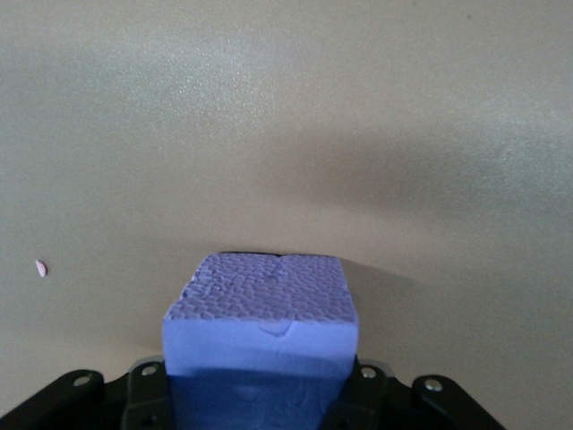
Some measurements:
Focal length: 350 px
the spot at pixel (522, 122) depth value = 13.3 centimetres
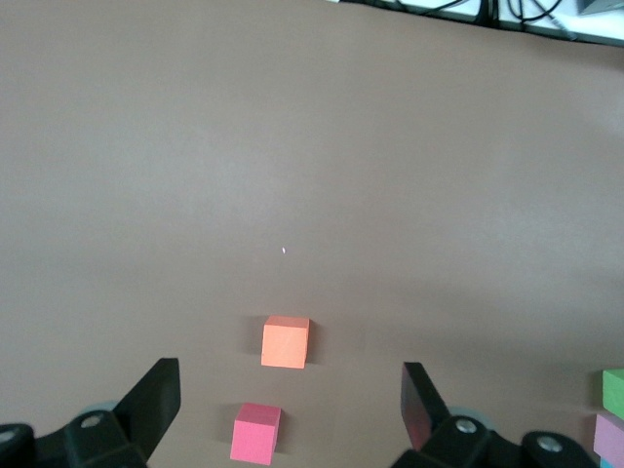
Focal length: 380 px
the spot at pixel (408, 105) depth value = 58.3 centimetres
